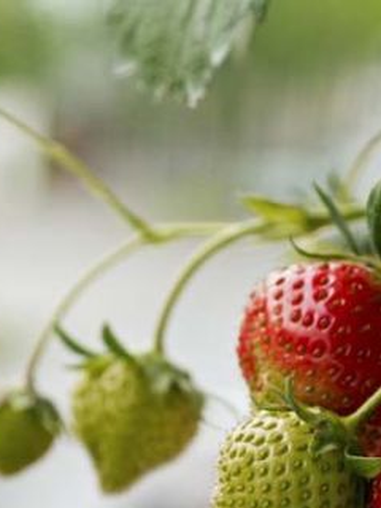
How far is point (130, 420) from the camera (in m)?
0.39
